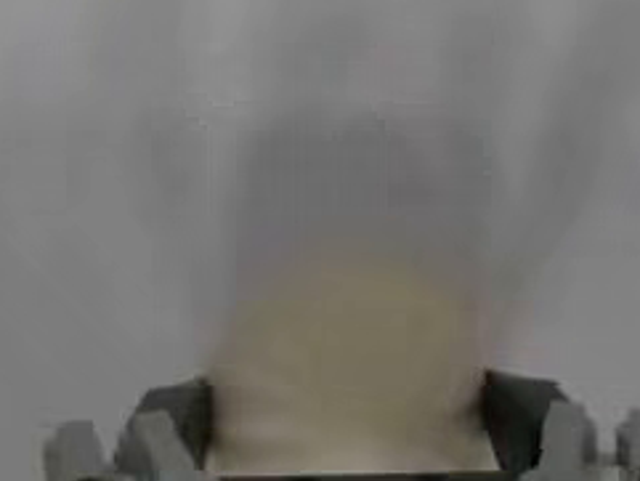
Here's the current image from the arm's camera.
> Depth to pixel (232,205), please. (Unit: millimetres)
247 millimetres
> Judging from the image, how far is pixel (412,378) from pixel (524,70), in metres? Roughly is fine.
0.09 metres
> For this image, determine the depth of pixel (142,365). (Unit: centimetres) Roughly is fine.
25 centimetres
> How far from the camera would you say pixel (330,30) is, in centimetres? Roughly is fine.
25 centimetres
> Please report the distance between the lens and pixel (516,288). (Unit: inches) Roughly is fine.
10 inches
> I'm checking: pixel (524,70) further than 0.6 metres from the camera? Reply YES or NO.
NO
